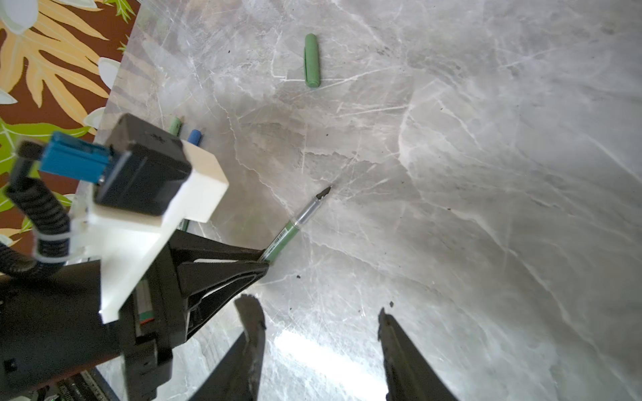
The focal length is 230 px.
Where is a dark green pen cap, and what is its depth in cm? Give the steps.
Pixel: (311, 53)
Endpoints: (310, 33), (312, 87)
Size in pixels = √((312 − 310)² + (87 − 33)²) = 54 px
True size ≈ 6.1 cm
Depth = focal length × true size ÷ size in pixels = 230 × 6.1 ÷ 54 = 26.0 cm
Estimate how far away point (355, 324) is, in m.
0.177
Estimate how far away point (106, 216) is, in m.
0.092
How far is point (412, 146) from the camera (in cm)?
18.5
